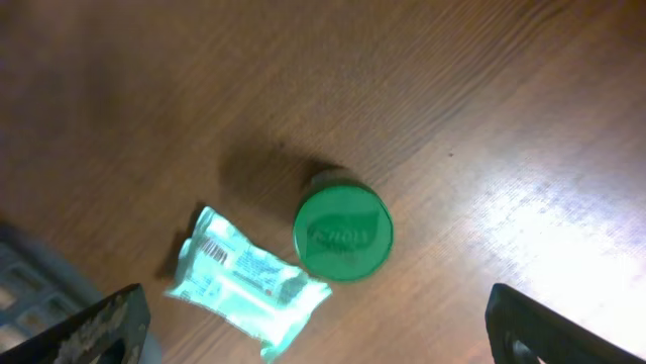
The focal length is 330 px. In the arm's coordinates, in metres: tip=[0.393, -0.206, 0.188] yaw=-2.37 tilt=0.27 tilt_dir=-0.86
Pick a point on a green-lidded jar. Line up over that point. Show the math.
Green-lidded jar: at (344, 232)
Going straight down, the gripper lands at: (317, 208)
Offset right in the picture: about 0.017 m
Offset up in the picture: about -0.015 m
Picture right, in the arm's axes = (cos(yaw), sin(yaw)) = (cos(-2.37), sin(-2.37)) = (-0.717, -0.697)
Picture up, in the arm's axes = (-sin(yaw), cos(yaw)) = (0.697, -0.717)
Move = offset right * picture right + offset up * picture up = 0.017 * (-0.717, -0.697) + (-0.015) * (0.697, -0.717) = (-0.023, -0.001) m
Target = tip + move = (0.393, -0.206) + (-0.023, -0.001) = (0.370, -0.207) m
Length of the move = sqrt((-0.023)^2 + (-0.001)^2) = 0.023 m
Lined up already (within 0.02 m)? 0.023 >= 0.02, so no
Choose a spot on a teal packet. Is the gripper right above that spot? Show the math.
Teal packet: at (234, 279)
Going straight down, the gripper lands at: (317, 208)
Offset right in the picture: about -0.068 m
Offset up in the picture: about -0.074 m
Picture right, in the arm's axes = (cos(yaw), sin(yaw)) = (cos(-2.37), sin(-2.37)) = (-0.717, -0.697)
Picture up, in the arm's axes = (-sin(yaw), cos(yaw)) = (0.697, -0.717)
Move = offset right * picture right + offset up * picture up = -0.068 * (-0.717, -0.697) + (-0.074) * (0.697, -0.717) = (-0.003, 0.100) m
Target = tip + move = (0.393, -0.206) + (-0.003, 0.100) = (0.390, -0.106) m
Length of the move = sqrt((-0.003)^2 + 0.100^2) = 0.100 m
Lined up (within 0.02 m)? 0.100 >= 0.02, so no
